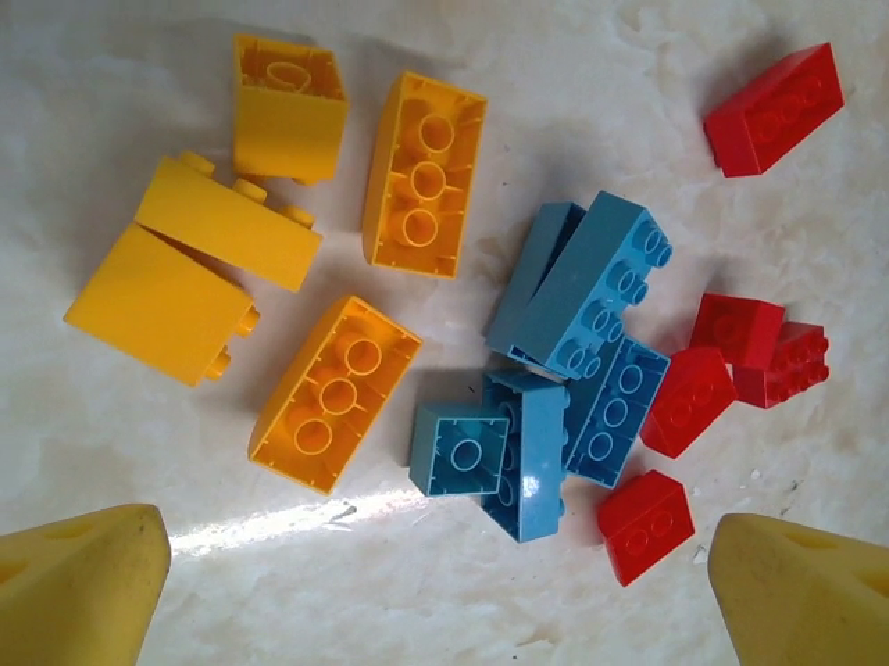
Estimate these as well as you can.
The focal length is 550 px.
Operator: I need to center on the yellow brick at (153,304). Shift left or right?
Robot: left
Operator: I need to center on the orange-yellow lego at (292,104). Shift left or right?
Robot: left
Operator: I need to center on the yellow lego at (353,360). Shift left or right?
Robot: left
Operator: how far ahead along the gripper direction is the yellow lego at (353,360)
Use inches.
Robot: 3.9
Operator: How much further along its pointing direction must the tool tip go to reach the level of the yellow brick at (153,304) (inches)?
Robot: 2.7
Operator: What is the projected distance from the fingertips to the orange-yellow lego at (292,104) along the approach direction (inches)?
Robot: 4.0
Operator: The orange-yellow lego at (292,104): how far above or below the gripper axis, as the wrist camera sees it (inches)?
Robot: 2.5 up
